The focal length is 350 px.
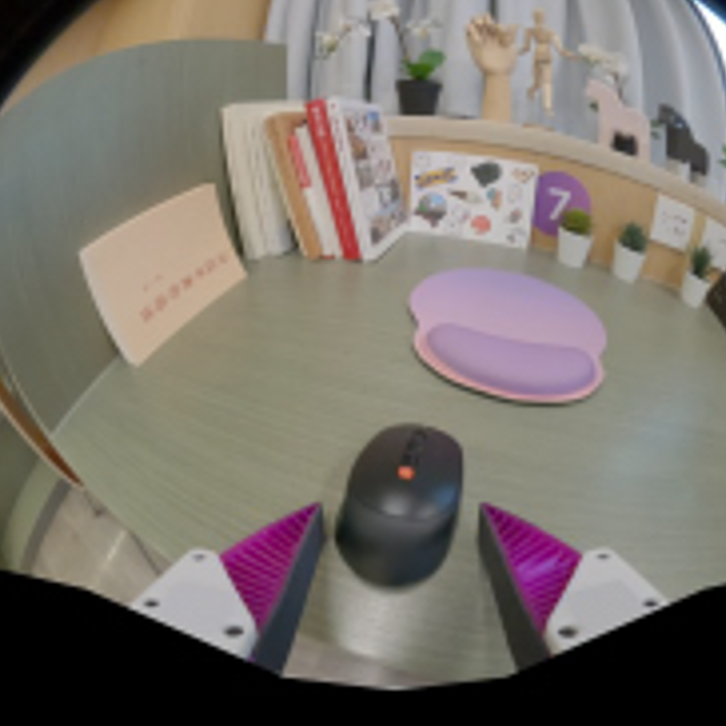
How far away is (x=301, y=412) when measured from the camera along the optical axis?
0.896 feet

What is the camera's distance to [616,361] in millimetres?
295

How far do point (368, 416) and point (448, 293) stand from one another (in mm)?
203

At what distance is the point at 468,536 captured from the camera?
0.184 m

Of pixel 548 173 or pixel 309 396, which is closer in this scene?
pixel 309 396

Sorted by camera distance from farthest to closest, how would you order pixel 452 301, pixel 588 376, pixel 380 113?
1. pixel 380 113
2. pixel 452 301
3. pixel 588 376

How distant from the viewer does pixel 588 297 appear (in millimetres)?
397

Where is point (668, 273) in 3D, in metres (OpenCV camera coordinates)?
(0.552, -0.174, 0.435)

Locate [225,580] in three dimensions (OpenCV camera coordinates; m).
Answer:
(-0.044, 0.065, 0.085)

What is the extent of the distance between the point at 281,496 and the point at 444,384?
0.159 metres

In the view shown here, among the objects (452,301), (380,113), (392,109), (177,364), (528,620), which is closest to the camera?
(528,620)

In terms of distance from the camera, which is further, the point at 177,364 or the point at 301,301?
the point at 301,301

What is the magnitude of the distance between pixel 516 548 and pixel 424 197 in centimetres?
57.0

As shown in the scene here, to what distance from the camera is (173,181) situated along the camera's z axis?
1.199ft

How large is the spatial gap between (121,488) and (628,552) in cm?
37.4

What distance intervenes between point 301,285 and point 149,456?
0.286m

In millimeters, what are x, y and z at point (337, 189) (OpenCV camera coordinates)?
(-39, -235, 432)

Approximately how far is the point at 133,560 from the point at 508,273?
1.234 metres

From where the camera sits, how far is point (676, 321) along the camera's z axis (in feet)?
1.158

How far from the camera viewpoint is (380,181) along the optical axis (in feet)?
1.607

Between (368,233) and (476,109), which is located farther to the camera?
(476,109)

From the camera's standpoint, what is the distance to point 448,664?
12.4 cm

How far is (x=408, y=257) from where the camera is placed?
497mm
